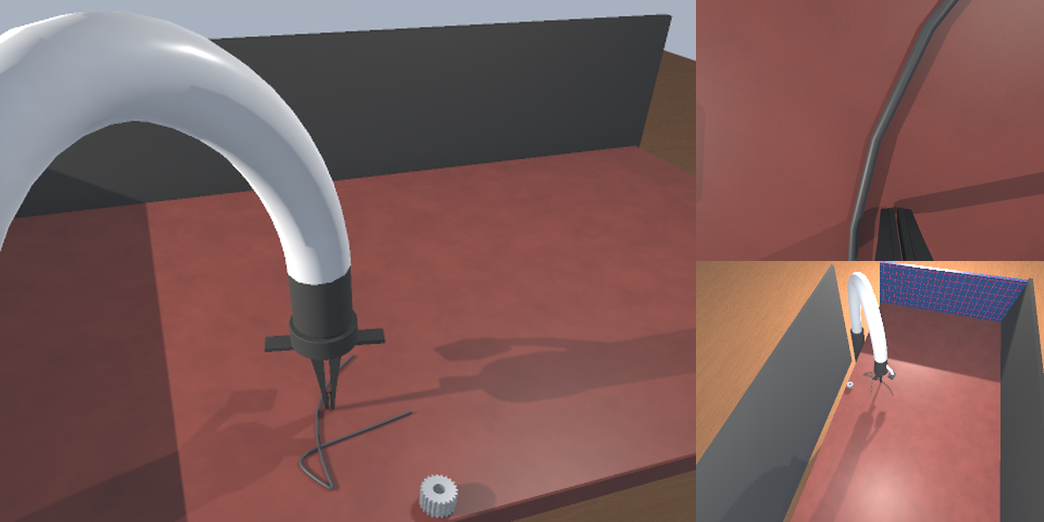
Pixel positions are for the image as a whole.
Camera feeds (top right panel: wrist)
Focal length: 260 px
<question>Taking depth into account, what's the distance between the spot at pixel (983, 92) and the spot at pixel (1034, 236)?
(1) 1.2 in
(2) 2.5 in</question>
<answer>2</answer>
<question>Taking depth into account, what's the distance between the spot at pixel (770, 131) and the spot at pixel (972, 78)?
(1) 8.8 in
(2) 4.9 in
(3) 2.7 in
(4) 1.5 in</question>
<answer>3</answer>
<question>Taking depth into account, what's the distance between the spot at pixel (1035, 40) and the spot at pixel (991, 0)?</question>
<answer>0.8 in</answer>
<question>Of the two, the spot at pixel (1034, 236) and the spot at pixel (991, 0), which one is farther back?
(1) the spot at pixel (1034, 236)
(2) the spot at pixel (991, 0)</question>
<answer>1</answer>
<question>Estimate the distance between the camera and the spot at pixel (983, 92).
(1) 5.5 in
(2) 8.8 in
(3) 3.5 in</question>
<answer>3</answer>
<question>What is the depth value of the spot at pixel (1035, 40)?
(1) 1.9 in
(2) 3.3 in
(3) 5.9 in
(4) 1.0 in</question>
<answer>2</answer>
